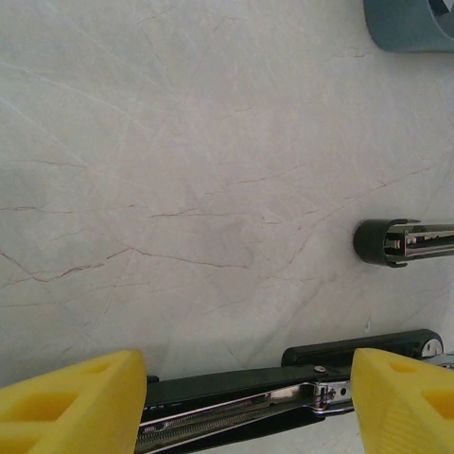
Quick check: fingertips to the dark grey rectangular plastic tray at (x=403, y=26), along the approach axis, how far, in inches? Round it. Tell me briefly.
Still 6 inches.
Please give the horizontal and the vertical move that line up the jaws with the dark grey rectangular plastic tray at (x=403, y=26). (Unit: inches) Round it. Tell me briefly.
Approximately 3 inches right and 3 inches up.
